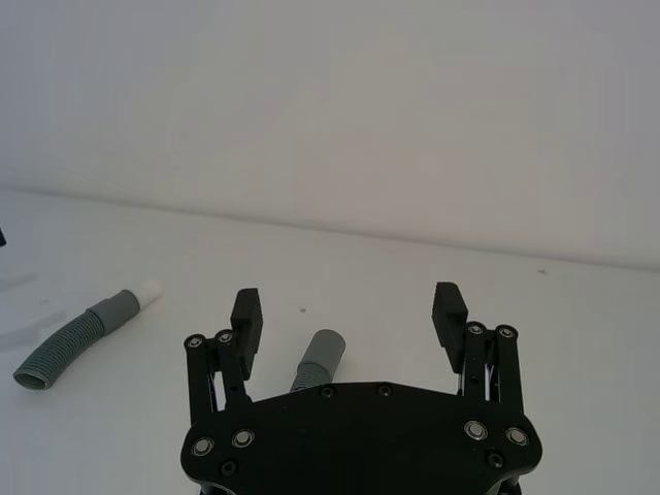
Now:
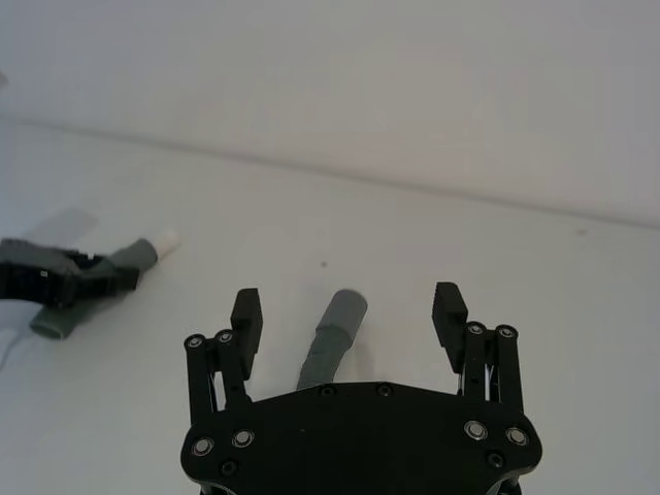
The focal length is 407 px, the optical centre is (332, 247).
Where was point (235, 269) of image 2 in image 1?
[217, 316]
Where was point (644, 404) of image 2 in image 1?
[605, 428]
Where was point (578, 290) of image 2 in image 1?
[541, 325]
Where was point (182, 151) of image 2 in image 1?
[166, 207]
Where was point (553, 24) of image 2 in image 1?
[496, 91]
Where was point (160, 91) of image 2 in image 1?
[147, 152]
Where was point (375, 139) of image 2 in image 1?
[348, 192]
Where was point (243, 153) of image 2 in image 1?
[225, 207]
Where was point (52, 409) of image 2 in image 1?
[31, 460]
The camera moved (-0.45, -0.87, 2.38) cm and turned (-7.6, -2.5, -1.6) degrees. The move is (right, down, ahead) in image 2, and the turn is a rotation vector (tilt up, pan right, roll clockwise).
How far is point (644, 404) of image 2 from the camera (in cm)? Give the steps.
Match in image 1: (605, 428)
Lens distortion: small
With the camera's turn undone = (605, 428) rotated by (7.6, 2.5, 1.6) degrees = (613, 378)
Disparity in x = 613 - 644 = -31 px
Pixels from centre = 613 - 332 = 281 px
Depth = (focal length · move right - pixels from centre · move ahead) / disparity = (407 · (-0.45) - 281 · 2.38) / (-31) = (-183.15 - 668.78) / (-31) = -851.93 / (-31) = 27.5 cm
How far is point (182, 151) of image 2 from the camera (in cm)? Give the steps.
Match in image 1: (166, 207)
Lens distortion: small
With the camera's turn undone = (166, 207) rotated by (7.6, 2.5, 1.6) degrees = (185, 148)
Disparity in x = 185 - 182 = 3 px, too small to triangulate
Estimated depth ≈ 52.6 cm
